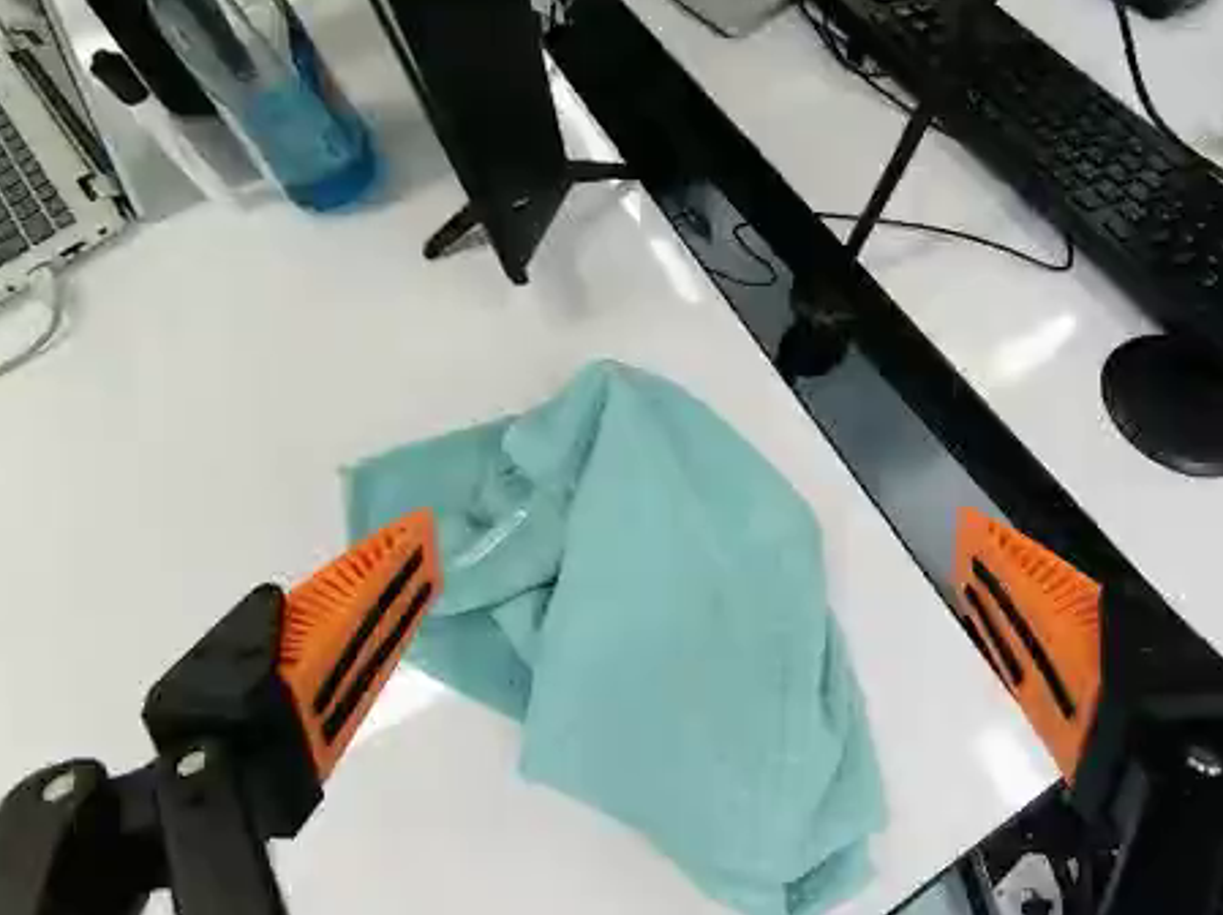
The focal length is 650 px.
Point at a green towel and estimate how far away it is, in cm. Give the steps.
Position in the image: (627, 605)
Edges: (462, 434), (864, 837)
Apparent span = √((864 − 462)² + (837 − 434)²) = 569 px
Actual span ≈ 28.1 cm
Depth = focal length × actual span / apparent span = 650 × 28.1 / 569 = 32.1 cm
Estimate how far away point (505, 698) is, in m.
0.311
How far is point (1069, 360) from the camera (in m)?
0.390
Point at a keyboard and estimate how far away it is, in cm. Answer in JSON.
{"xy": [1216, 273], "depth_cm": 38.8}
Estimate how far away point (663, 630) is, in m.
0.308
